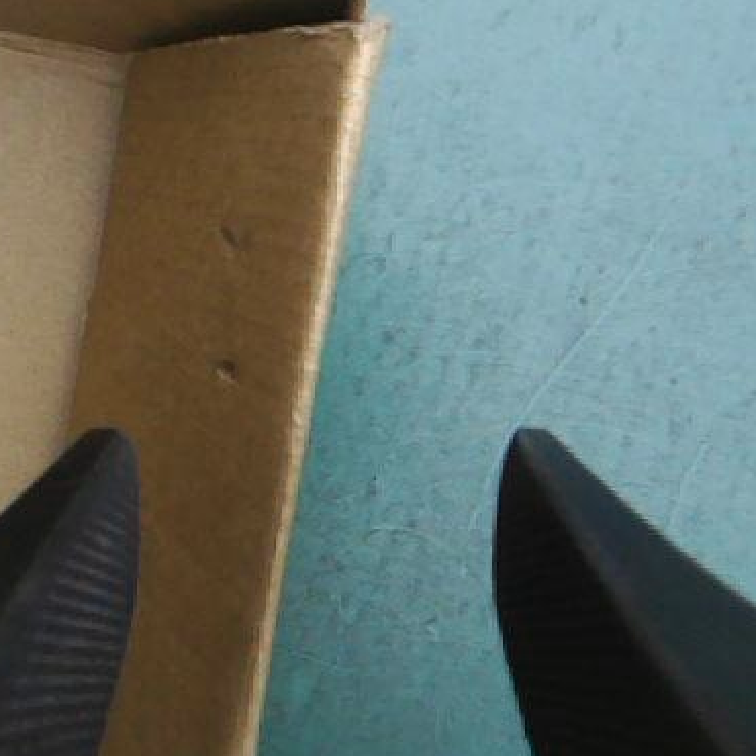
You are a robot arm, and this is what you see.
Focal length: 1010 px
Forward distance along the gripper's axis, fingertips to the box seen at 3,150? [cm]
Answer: about 14.5 cm
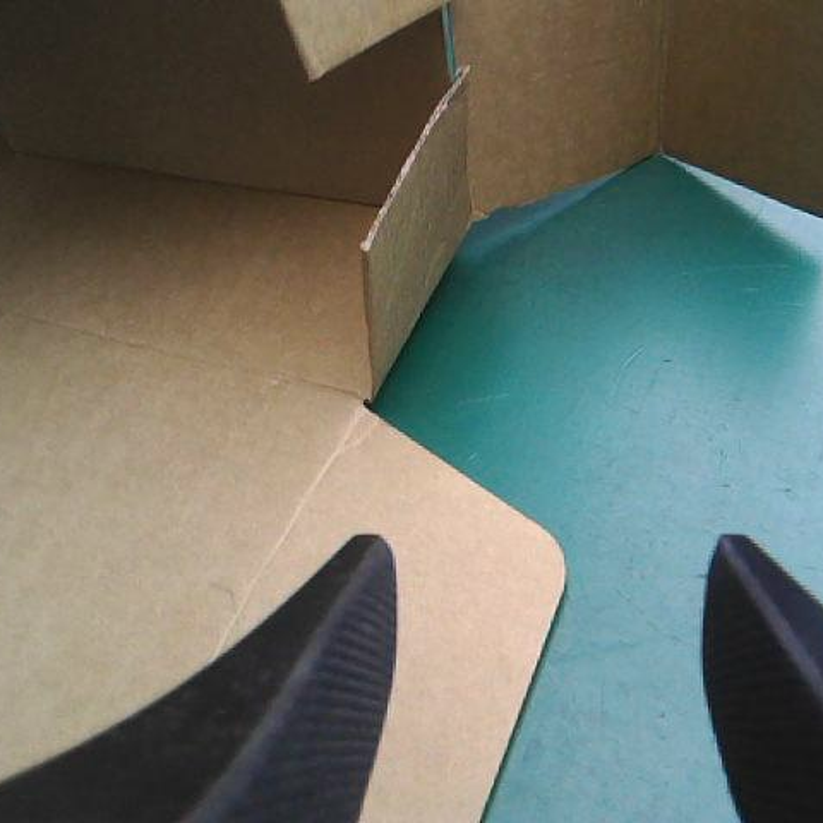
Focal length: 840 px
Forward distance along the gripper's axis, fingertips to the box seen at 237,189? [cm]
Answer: about 32.9 cm
